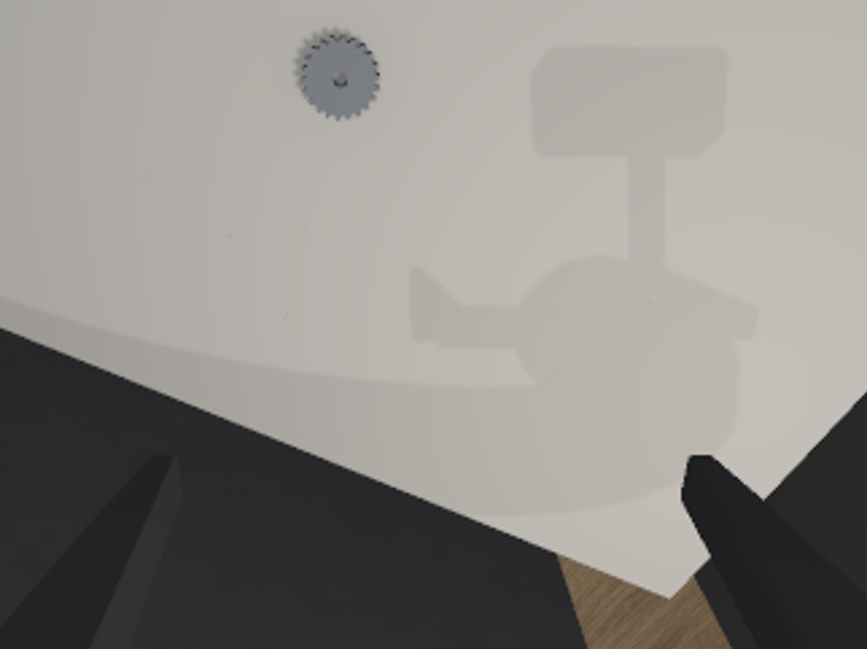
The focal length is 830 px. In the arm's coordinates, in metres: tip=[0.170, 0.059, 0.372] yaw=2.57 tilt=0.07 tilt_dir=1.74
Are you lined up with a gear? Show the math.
Gear: at (335, 63)
Going straight down, the gripper lands at: (377, 128)
Gap right in the picture ~ -0.022 m
Gap up in the picture ~ 0.034 m
Picture right, in the arm's axes = (cos(yaw), sin(yaw)) = (cos(2.57), sin(2.57)) = (-0.841, 0.541)
Picture up, in the arm's axes = (-sin(yaw), cos(yaw)) = (-0.541, -0.841)
Move = gap right * picture right + gap up * picture up = -0.022 * (-0.841, 0.541) + 0.034 * (-0.541, -0.841) = (0.000, -0.040) m
New position = tip + move = (0.170, 0.059) + (0.000, -0.040) = (0.170, 0.019) m
Length of the move = sqrt(0.000**2 + (-0.040)**2) = 0.040 m
Lined up (within 0.02 m)? 0.040 >= 0.02, so no
